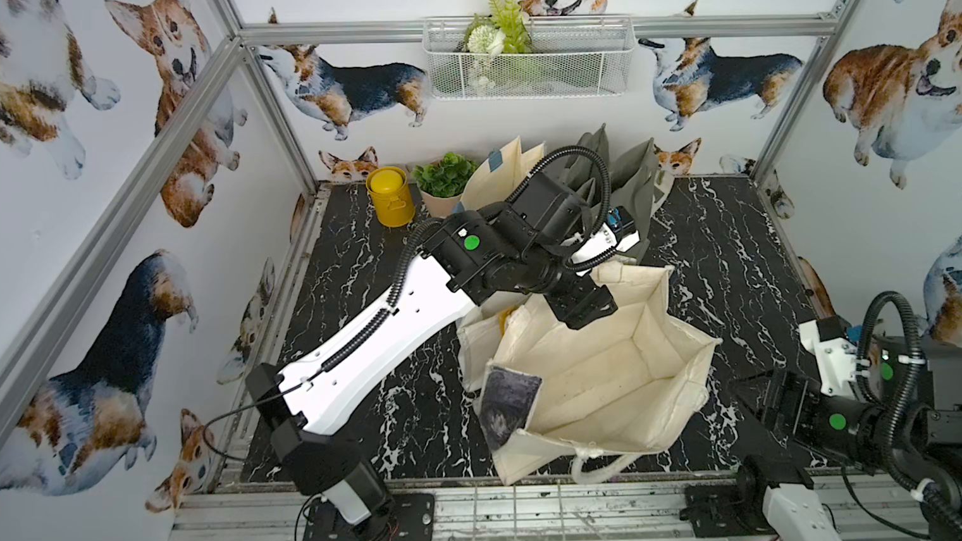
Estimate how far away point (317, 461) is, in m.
0.42
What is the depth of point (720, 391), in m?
0.89
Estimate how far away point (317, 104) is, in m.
1.09
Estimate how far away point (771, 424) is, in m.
0.50
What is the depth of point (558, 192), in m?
0.48
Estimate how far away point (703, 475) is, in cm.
81.0
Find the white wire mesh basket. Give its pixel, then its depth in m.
(520, 62), 0.868 m
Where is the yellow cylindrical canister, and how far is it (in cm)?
(393, 201), 108.1 cm
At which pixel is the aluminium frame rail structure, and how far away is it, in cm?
(466, 524), 75.8 cm
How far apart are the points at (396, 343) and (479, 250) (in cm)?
11.3
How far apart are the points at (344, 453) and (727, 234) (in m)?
0.98
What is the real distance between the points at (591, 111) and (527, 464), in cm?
76.5
